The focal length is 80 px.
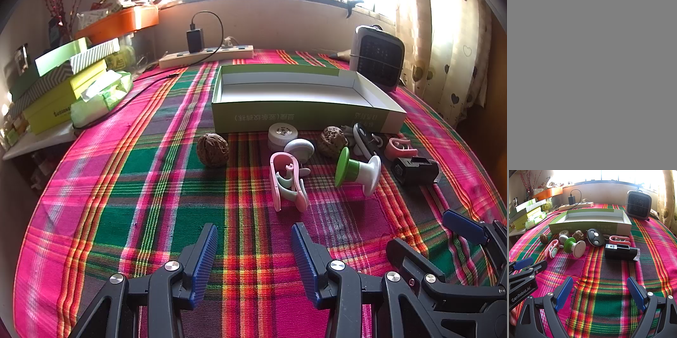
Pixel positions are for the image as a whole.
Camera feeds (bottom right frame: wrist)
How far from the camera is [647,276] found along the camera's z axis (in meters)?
0.112

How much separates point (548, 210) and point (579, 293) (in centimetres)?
72.3

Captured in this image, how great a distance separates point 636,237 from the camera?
0.191 meters

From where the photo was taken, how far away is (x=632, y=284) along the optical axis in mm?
84

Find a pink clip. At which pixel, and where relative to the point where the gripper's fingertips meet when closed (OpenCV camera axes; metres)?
[552, 248], offset (-0.100, -0.054, 0.029)

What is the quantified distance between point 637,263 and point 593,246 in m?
0.100

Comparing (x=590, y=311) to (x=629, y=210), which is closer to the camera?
(x=590, y=311)

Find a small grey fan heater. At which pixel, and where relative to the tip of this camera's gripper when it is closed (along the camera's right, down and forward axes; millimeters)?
(638, 204), offset (176, -254, 121)

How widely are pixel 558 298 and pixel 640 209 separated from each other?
15.14 inches

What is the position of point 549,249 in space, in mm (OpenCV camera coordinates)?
(-101, -10, 163)

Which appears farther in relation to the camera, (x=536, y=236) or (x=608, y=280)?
(x=536, y=236)

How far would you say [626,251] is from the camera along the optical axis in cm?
13.1

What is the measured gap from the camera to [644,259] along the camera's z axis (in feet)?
0.455

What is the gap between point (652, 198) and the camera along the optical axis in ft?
1.323

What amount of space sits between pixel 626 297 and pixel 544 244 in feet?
0.775

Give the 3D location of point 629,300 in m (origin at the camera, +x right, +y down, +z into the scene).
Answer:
(0.051, 0.066, 0.090)

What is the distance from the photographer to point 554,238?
0.708 feet

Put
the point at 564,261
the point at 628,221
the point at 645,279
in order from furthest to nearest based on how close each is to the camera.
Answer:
the point at 628,221, the point at 564,261, the point at 645,279

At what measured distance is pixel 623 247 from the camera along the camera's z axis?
141 millimetres
